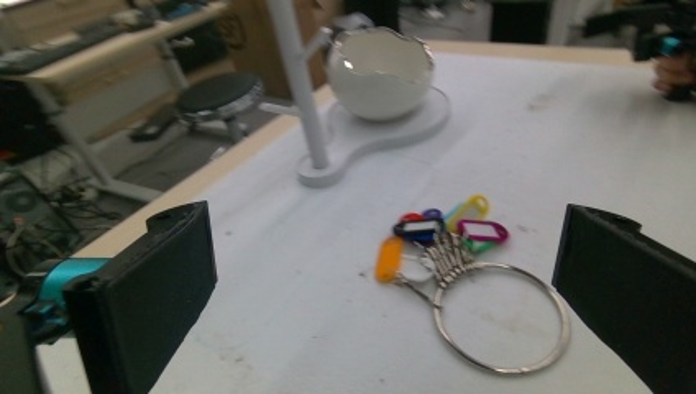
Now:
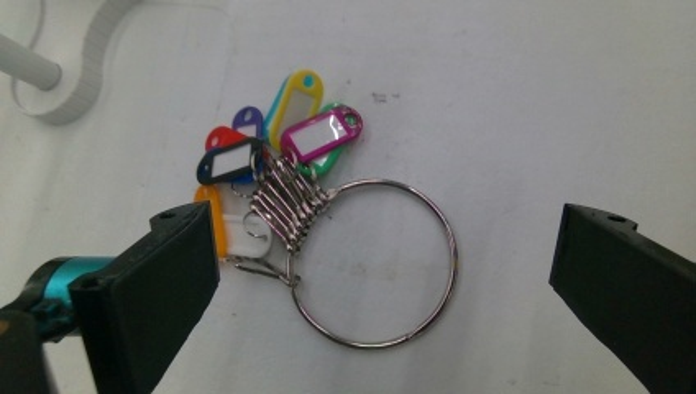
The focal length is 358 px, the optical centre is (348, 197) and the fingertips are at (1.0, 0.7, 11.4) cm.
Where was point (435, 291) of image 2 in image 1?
[545, 349]
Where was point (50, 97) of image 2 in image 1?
[316, 171]
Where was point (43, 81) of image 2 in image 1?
[318, 163]
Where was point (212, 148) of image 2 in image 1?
[405, 220]
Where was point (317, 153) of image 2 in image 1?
[479, 237]
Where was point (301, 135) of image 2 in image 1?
[470, 226]
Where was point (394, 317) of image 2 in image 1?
[509, 355]
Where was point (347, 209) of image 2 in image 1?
[486, 279]
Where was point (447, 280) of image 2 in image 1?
[556, 344]
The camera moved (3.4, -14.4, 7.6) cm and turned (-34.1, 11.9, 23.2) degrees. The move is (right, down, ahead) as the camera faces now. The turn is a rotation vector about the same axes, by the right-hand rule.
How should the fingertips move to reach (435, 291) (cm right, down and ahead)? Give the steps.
Same point in image 1: (545, 349)
Lens distortion: small
Corrected for the turn = (545, 349) rotated by (34.1, -11.9, -23.2) degrees = (453, 61)
Shift in y = 61 - 291 = -230 px
Pixels from centre = 61 - 197 = -136 px
Depth = (focal length * move down - pixels from centre * move ahead) / shift = (358 * (-14.4) - (-136) * 7.6) / (-230) = (-5155.2 - (-1033.6)) / (-230) = -4121.6 / (-230) = 17.9 cm
Right of the camera = (x - centre x) * depth / focal length = (435 - 348) * 17.9 / 358 = 4.3 cm
Down from the camera = (y - centre y) * depth / focal length = (291 - 197) * 17.9 / 358 = 4.7 cm
From the fingertips = (right, down, depth) - fingertips = (4.3, 4.7, 17.9) - (1.0, 0.7, 11.4) = (3.3, 4.0, 6.5) cm
Between the fingers? no
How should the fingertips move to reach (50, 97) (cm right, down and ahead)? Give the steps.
Same point in image 1: (316, 171)
Lens distortion: small
Corrected for the turn = (316, 171) rotated by (34.1, -11.9, -23.2) degrees = (157, -46)
Shift in y = -46 - 97 = -143 px
Pixels from centre = -46 - 197 = -243 px
Depth = (focal length * move down - pixels from centre * move ahead) / shift = (358 * (-14.4) - (-243) * 7.6) / (-143) = (-5155.2 - (-1846.8)) / (-143) = -3308.4 / (-143) = 23.1 cm
Right of the camera ~ -19.5 cm
Down from the camera ~ -6.5 cm
From the fingertips = (right, down, depth) - fingertips = (-19.5, -6.5, 23.1) - (1.0, 0.7, 11.4) = (-20.5, -7.2, 11.7) cm
Between the fingers? no
